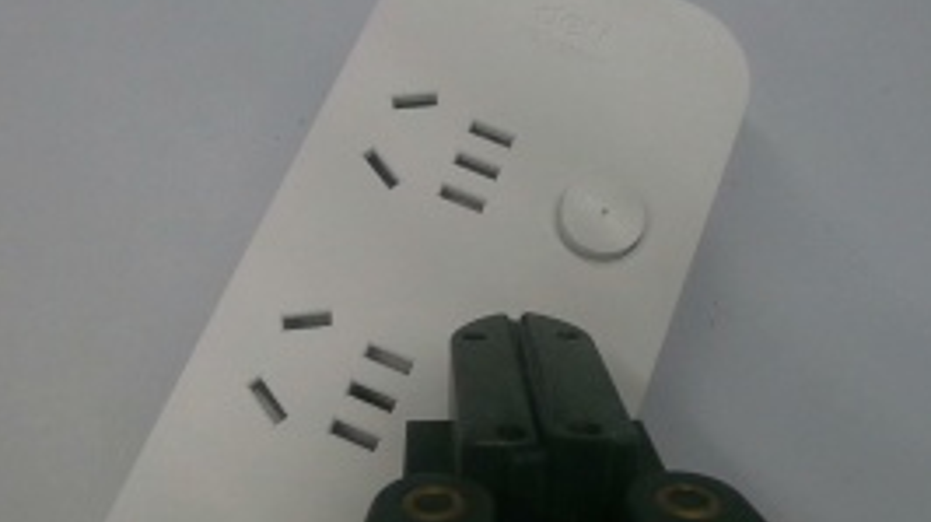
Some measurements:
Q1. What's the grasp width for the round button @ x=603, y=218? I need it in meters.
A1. 0.015 meters

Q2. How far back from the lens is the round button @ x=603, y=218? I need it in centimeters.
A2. 12.3 centimeters

